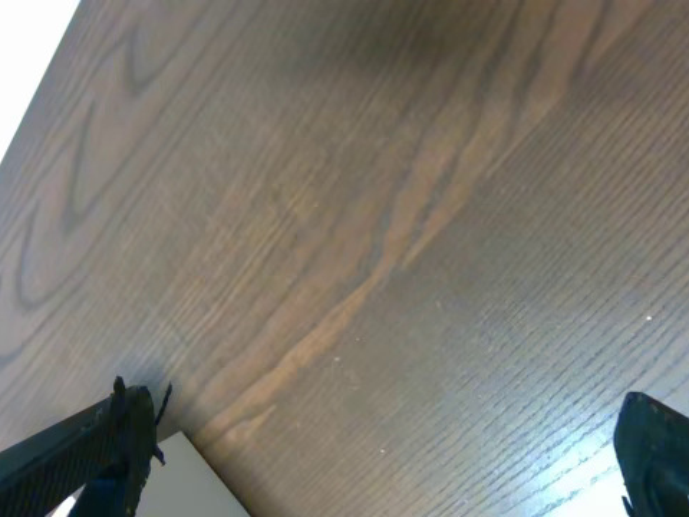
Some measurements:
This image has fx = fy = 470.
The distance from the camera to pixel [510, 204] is 258mm.
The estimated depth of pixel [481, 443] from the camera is 276mm.
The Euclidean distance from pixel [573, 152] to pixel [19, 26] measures 425mm.
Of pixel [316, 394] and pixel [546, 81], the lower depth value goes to pixel [546, 81].
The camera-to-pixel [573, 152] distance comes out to 241mm.
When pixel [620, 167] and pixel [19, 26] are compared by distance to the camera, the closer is pixel [620, 167].
